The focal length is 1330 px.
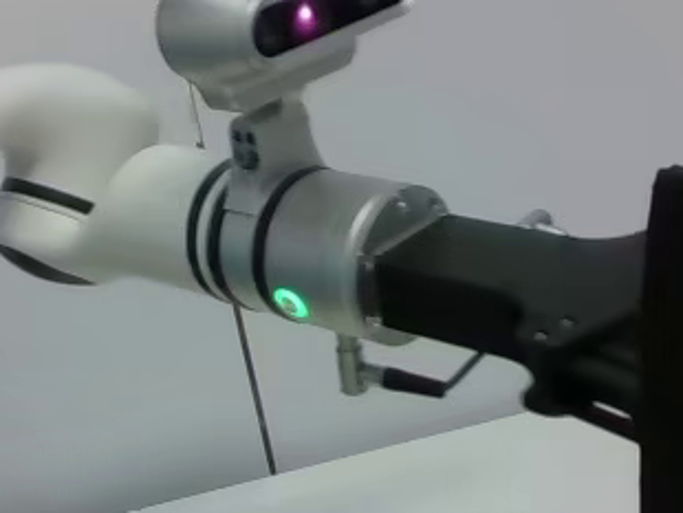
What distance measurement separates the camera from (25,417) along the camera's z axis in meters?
0.807

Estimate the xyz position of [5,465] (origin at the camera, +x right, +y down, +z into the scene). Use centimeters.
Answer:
(-20.6, 12.8, 80.8)

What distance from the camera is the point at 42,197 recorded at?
1.888 feet

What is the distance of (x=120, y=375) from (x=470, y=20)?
0.305 meters

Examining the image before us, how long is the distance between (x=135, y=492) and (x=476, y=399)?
0.227 metres

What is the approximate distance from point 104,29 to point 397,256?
36.8 centimetres

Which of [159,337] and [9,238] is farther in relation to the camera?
[159,337]

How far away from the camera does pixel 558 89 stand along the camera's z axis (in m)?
0.842

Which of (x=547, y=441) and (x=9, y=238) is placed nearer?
(x=9, y=238)

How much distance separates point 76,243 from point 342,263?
14.7cm

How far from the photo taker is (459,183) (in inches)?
33.06

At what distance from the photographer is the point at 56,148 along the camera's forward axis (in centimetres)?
56.9

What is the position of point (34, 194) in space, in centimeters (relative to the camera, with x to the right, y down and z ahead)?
(-13.3, -2.7, 57.6)

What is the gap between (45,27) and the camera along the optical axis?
781 mm

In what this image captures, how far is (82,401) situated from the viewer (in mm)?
812

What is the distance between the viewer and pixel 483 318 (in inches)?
18.14

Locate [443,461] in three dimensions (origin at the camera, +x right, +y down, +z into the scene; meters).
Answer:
(0.060, 0.121, 0.781)

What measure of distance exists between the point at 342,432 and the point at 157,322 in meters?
0.139

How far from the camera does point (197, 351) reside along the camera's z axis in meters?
0.821

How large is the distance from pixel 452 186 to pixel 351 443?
17.6 centimetres
